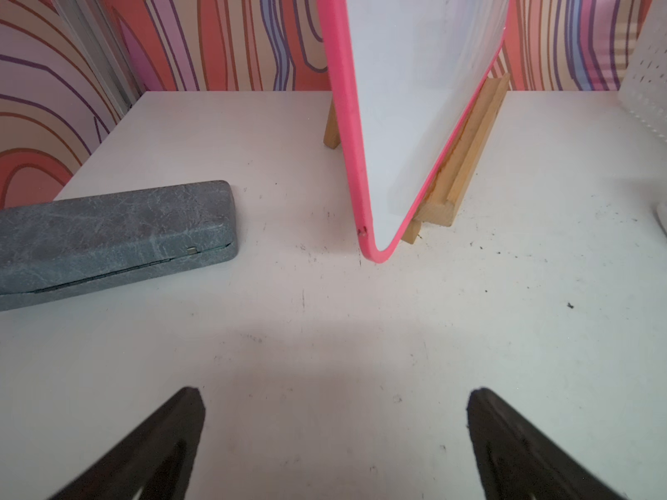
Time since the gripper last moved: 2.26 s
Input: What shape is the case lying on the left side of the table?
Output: It is a long box shape with rounded edges.
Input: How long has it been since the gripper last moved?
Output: 2.26 s
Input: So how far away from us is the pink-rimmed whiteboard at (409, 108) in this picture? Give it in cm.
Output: Estimated at 12.1cm.
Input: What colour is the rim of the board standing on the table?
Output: Bright pink
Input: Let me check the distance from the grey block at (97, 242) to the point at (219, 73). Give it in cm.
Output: Somewhere around 31.1cm.
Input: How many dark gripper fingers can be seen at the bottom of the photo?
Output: There are two dark gripper fingers.
